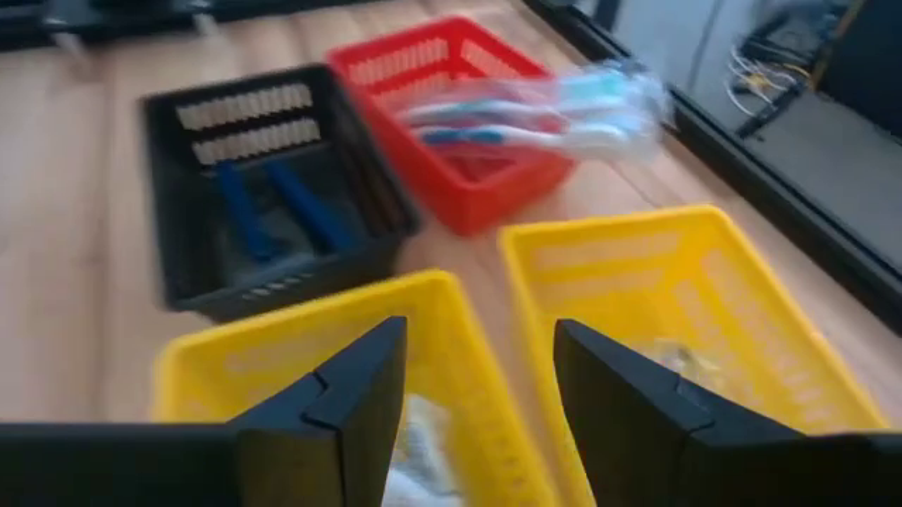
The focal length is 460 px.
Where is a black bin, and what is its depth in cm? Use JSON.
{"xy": [276, 117], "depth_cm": 29.2}
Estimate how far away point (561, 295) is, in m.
0.238
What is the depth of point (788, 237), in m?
0.289
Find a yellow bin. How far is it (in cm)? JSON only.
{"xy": [230, 365], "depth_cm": 17.6}
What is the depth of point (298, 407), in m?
0.063
